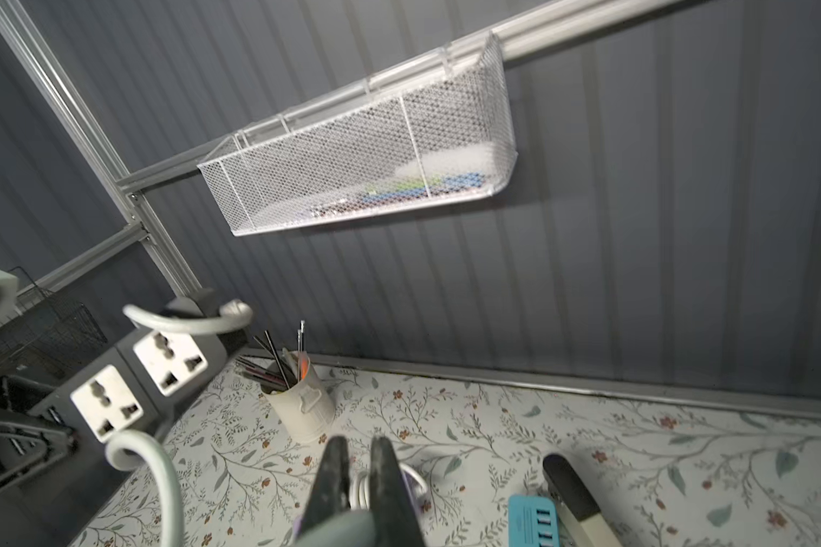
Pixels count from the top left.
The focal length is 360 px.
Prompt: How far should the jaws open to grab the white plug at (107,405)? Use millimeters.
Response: 32 mm

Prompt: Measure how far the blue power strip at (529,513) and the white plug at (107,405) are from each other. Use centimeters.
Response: 41.9 cm

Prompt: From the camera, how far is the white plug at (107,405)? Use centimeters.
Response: 21.8 cm

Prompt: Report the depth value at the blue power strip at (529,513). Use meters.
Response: 0.396 m

